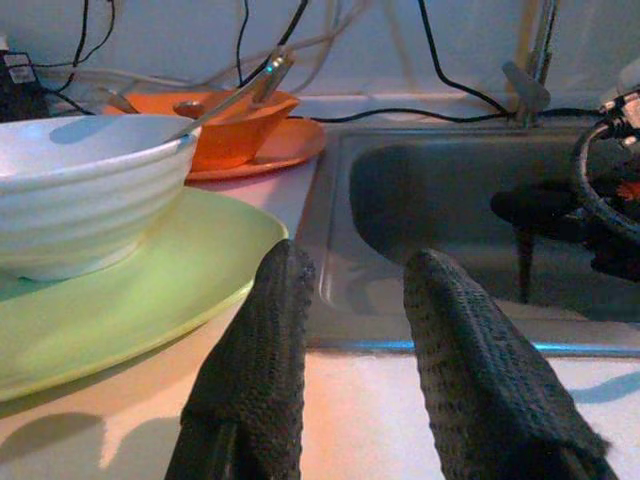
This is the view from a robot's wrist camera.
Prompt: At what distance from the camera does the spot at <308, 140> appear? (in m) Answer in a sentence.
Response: The spot at <308, 140> is at a depth of 0.448 m.

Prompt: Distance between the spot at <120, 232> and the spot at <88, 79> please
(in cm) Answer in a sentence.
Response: The real-world distance between the spot at <120, 232> and the spot at <88, 79> is approximately 50.2 cm.

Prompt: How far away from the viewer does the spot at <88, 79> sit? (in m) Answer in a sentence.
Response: The range from the camera to the spot at <88, 79> is 0.569 m.

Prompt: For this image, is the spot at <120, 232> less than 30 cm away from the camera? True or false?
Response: true

